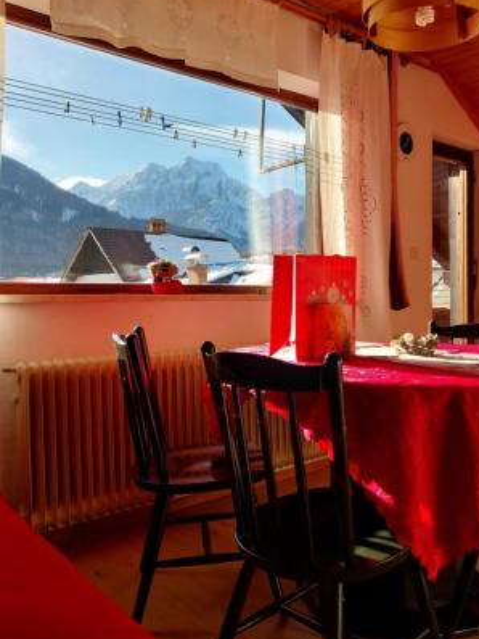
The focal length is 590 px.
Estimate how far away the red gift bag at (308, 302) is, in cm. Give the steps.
Endpoints: (311, 254), (311, 362)
Real size ≈ 34.9 cm
Size in the image = 362 − 254 = 108 px
Distance from the camera = focal length × real size / size in the image = 590 × 34.9 / 108 = 190.7 cm
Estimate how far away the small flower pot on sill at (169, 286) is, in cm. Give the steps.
Endpoints: (151, 288), (184, 286)
Real size ≈ 15.3 cm
Size in the image = √((184 − 151)² + (288 − 286)²) = 33 px
Distance from the camera = focal length × real size / size in the image = 590 × 15.3 / 33 = 273.5 cm
